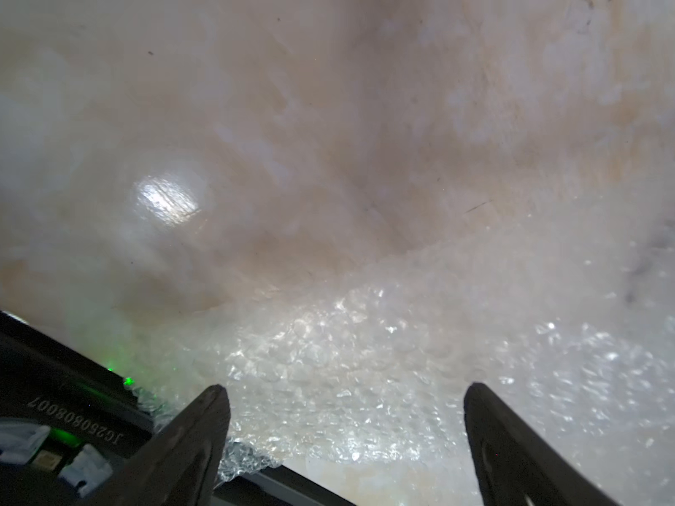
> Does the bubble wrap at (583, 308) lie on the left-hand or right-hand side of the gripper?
Right!
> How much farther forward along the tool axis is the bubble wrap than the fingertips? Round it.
Roughly 6 cm ahead of the tips.
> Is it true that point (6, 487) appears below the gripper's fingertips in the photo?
Yes.
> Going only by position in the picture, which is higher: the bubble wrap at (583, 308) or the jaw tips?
The bubble wrap at (583, 308) is higher in the picture.
